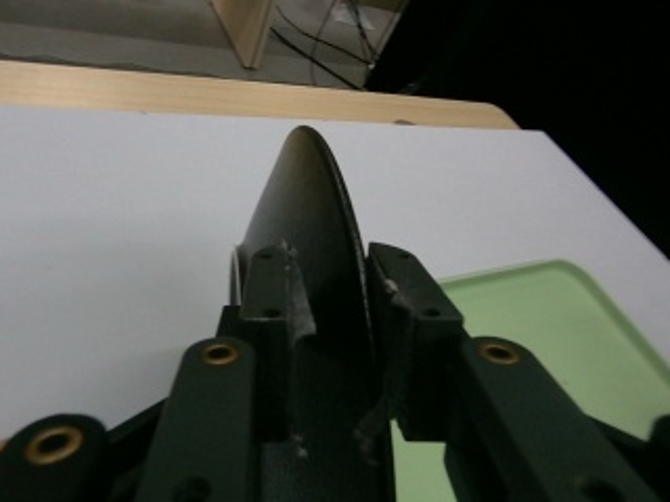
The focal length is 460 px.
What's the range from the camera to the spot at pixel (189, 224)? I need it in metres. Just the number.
0.351
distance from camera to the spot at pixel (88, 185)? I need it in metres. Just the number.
0.336
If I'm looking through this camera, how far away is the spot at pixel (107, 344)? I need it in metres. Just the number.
0.268
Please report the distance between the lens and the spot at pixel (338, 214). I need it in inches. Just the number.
4.2
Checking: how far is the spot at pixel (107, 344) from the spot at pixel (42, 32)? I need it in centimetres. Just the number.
170.5
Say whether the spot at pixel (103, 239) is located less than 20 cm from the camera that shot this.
no
